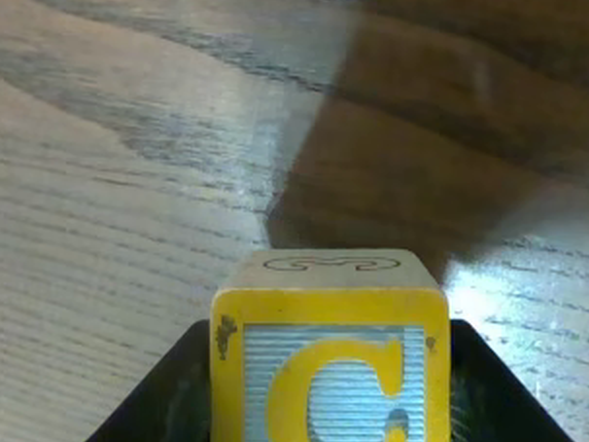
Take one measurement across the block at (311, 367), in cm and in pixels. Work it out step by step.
Actual size ≈ 2.9 cm
Opposite edges: (212, 367), (448, 367)
Apparent size = 448 − 212 = 236 px
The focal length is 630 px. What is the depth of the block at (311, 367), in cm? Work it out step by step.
Distance from the camera = focal length × actual size / apparent size = 630 × 2.9 / 236 = 7.7 cm
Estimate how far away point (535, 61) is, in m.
0.090
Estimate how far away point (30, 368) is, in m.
0.146
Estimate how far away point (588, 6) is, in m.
0.085
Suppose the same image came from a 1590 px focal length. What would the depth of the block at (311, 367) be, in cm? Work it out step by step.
Distance from the camera = focal length × actual size / apparent size = 1590 × 2.9 / 236 = 19.5 cm
